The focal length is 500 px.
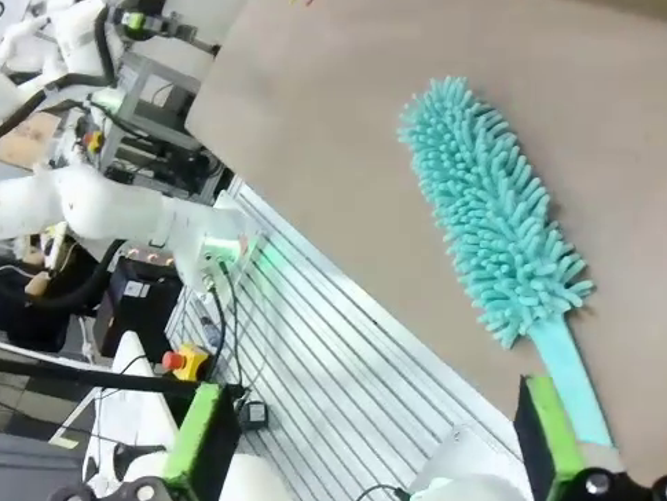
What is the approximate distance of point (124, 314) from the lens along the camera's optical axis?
2.271 metres

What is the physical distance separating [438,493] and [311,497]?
34.5 centimetres

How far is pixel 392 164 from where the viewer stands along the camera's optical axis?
1.989 feet

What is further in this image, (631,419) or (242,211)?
(242,211)

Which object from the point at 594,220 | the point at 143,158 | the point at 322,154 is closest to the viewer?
the point at 594,220

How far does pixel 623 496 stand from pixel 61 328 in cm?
305.6

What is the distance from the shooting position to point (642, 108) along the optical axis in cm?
38.6

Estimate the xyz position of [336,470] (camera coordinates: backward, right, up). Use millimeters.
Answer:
(-746, 2, -351)

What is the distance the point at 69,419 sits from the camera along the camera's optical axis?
3.663ft

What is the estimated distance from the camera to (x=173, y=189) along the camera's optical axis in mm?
2527

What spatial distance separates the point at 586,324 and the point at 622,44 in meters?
0.281

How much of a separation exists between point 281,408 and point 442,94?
607 millimetres

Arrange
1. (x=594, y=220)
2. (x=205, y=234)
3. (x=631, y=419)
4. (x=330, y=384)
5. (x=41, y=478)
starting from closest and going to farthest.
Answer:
1. (x=631, y=419)
2. (x=594, y=220)
3. (x=330, y=384)
4. (x=205, y=234)
5. (x=41, y=478)

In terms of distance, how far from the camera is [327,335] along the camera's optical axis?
82.4cm

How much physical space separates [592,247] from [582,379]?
0.117 m

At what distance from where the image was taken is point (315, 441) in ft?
2.606

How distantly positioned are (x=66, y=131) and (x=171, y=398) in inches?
100.41

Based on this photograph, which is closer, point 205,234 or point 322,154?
point 322,154

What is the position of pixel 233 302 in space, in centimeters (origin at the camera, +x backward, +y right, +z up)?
(-104.3, -21.4, -10.9)

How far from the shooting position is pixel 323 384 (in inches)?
31.70

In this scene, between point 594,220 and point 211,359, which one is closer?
point 594,220

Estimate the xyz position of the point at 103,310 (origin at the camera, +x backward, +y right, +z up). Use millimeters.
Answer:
(-2405, -1204, -305)

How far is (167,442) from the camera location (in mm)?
942
